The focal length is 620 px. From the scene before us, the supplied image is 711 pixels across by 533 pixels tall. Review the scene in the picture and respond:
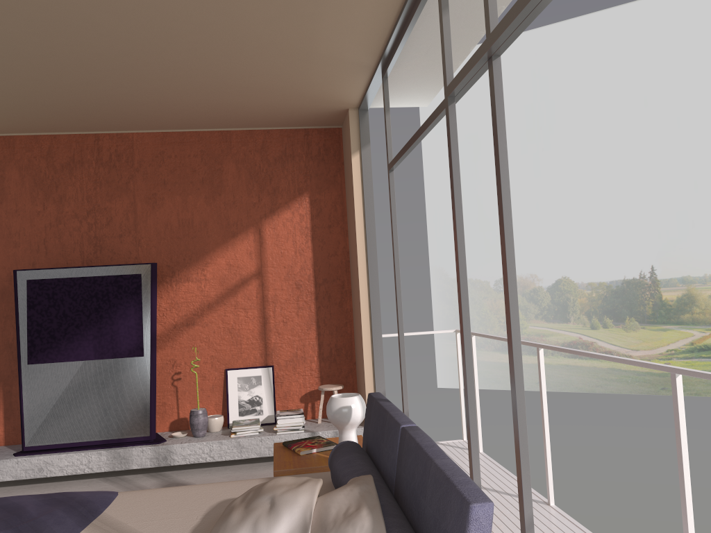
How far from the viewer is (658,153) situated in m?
19.5

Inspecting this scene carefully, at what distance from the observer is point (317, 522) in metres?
2.01

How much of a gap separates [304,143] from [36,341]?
3.03 meters

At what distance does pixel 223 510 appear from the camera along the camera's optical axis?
266 cm

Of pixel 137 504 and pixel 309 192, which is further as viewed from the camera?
pixel 309 192

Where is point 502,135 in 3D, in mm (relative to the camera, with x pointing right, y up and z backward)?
(576, 513, -2415)

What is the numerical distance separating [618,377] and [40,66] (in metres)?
19.9

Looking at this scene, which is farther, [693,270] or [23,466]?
[693,270]

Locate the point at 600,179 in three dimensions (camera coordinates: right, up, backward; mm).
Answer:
(8137, 2897, -20471)

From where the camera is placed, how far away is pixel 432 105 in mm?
23713

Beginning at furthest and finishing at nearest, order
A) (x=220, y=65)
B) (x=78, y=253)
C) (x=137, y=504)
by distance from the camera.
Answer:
(x=78, y=253) → (x=220, y=65) → (x=137, y=504)

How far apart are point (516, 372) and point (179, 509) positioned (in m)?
1.58

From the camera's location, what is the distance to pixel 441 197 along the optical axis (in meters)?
23.5

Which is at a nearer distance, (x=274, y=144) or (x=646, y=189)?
(x=274, y=144)

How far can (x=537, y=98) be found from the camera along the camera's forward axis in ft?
70.8

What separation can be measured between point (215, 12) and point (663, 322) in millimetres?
19322

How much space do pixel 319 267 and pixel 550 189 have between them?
55.9 feet

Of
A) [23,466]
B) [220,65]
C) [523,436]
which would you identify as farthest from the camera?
[23,466]

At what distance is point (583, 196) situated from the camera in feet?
68.1

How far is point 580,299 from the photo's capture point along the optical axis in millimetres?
20788

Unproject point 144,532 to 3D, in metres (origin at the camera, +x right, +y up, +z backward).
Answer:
(-0.84, -1.06, -2.46)

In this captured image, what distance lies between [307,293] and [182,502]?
3.38m

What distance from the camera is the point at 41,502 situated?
284cm
